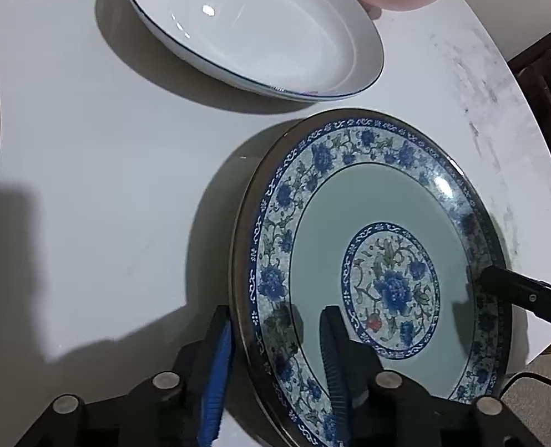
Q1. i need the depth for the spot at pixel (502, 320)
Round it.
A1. about 18 centimeters

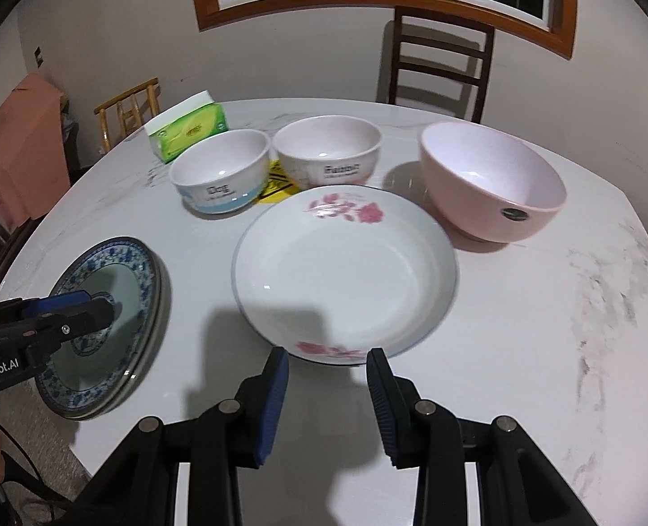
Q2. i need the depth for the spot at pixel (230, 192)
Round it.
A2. about 25 centimeters

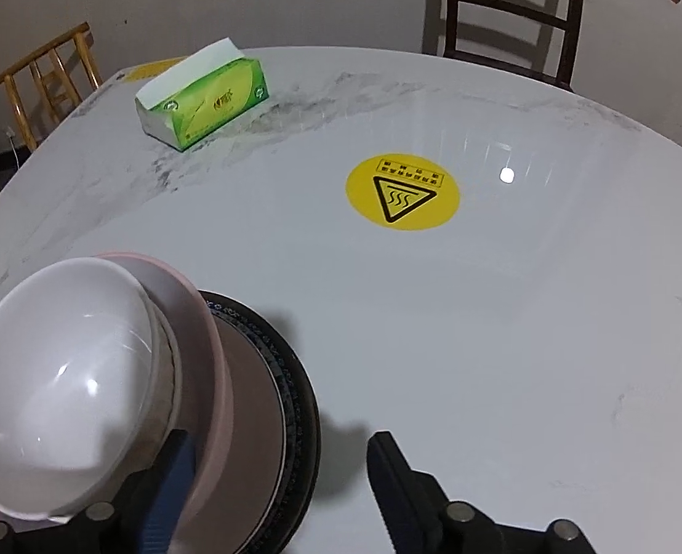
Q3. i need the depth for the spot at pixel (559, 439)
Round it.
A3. about 20 centimeters

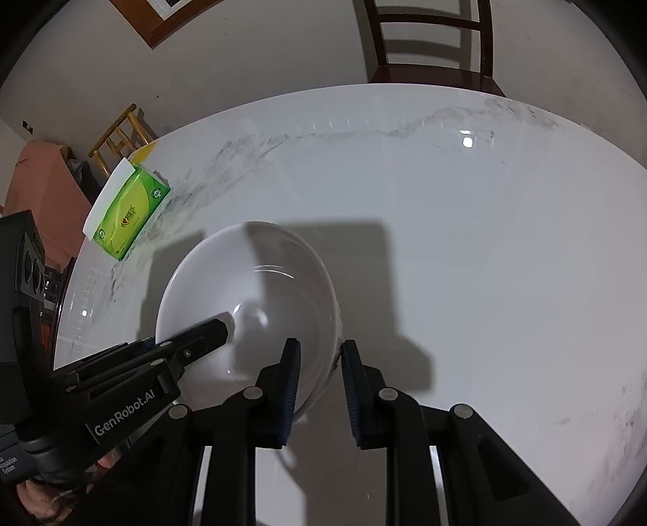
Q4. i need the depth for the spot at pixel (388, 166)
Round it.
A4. about 19 centimeters

